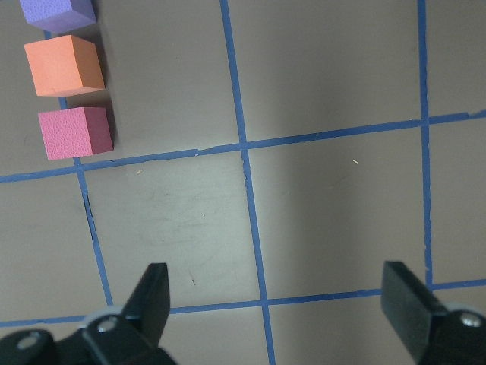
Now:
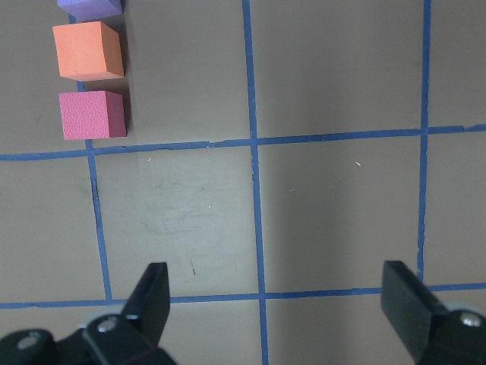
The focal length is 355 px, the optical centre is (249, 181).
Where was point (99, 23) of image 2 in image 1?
[70, 36]
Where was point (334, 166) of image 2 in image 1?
[330, 166]
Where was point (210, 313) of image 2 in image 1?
[214, 322]
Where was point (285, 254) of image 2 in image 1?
[286, 259]
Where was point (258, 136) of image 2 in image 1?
[247, 140]
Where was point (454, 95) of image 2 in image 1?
[456, 80]
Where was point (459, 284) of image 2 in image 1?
[471, 280]
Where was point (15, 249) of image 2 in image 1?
[16, 269]
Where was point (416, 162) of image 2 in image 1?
[418, 155]
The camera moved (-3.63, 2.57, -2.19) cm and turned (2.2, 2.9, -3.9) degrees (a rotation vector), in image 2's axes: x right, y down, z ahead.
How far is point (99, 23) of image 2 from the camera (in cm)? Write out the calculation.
Match in image 1: (70, 36)
Lens distortion: small
Without the rotation = (70, 36) rotated by (-2.2, -2.9, 3.9) degrees = (60, 36)
Shift in x = 60 − 99 = -39 px
Pixels from centre = 60 − 249 = -189 px
Depth = (focal length × move right − pixels from centre × move ahead) ÷ shift = (355 × (-3.63) − (-189) × (-2.19)) ÷ (-39) = (-1288.65 − 413.91) ÷ (-39) = -1702.56 ÷ (-39) = 43.7 cm
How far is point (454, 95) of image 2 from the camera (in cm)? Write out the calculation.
Match in image 1: (456, 80)
Lens distortion: small
Without the rotation = (456, 80) rotated by (-2.2, -2.9, 3.9) degrees = (436, 110)
Shift in x = 436 − 454 = -18 px
Pixels from centre = 436 − 249 = 187 px
Depth = (focal length × move right − pixels from centre × move ahead) ÷ shift = (355 × (-3.63) − 187 × (-2.19)) ÷ (-18) = (-1288.65 − (-409.53)) ÷ (-18) = -879.12 ÷ (-18) = 48.8 cm
